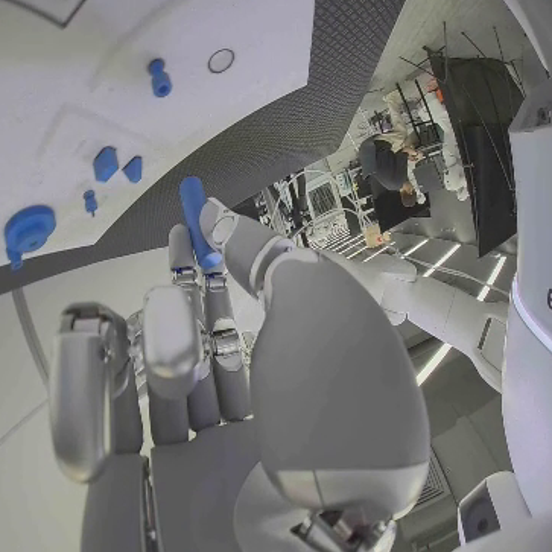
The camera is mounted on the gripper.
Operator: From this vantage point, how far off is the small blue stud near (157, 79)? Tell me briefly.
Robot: 0.097 meters or so.
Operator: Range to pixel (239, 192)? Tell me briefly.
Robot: Somewhere near 0.515 meters.
